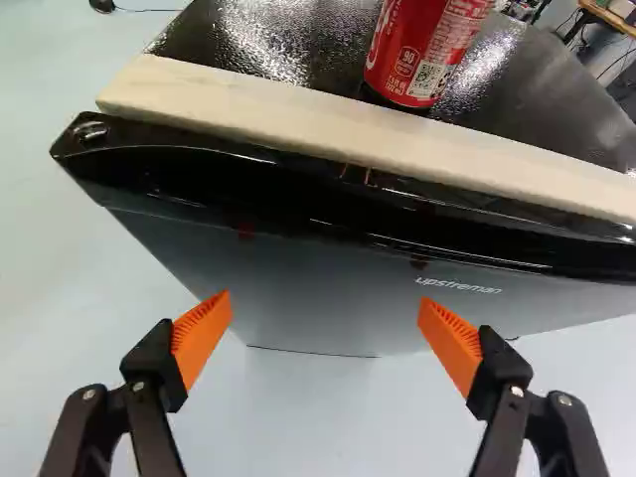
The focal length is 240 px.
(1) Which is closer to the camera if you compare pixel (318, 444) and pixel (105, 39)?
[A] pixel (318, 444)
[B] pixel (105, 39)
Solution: [A] pixel (318, 444)
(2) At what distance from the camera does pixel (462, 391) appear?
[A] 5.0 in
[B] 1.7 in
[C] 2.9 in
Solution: [A] 5.0 in
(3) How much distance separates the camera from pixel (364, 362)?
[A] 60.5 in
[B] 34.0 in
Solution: [B] 34.0 in
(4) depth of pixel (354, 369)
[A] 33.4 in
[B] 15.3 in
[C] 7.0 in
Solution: [A] 33.4 in
